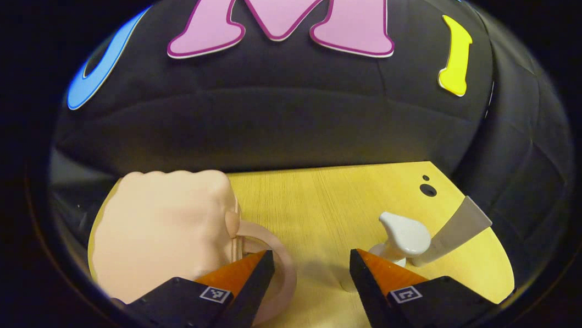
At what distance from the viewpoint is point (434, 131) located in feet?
1.25

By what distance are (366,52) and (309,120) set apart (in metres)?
0.18

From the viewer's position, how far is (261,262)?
0.389 ft

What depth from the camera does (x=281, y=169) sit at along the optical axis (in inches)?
18.21

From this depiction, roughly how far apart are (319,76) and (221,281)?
310 mm

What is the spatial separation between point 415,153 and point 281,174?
42.0 centimetres

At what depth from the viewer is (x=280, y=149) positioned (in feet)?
1.29

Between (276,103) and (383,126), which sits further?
(383,126)

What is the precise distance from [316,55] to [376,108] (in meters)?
0.18

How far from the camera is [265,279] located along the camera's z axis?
0.359 feet

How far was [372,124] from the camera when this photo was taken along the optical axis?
351mm

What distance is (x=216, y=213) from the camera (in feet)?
0.59

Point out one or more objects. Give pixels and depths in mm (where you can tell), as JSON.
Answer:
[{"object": "pink suitcase", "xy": [164, 229]}, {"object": "wooden table", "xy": [318, 202], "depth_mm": 376}, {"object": "pump bottle", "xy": [400, 238], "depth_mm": 101}]

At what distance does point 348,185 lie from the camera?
42.0 cm

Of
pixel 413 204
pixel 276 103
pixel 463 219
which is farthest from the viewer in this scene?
pixel 413 204

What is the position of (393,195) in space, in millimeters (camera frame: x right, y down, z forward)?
(250, 88, 381)

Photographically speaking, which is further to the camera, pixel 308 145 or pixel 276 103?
pixel 308 145

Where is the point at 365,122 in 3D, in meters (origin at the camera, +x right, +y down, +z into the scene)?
(0.154, -0.103, 0.346)
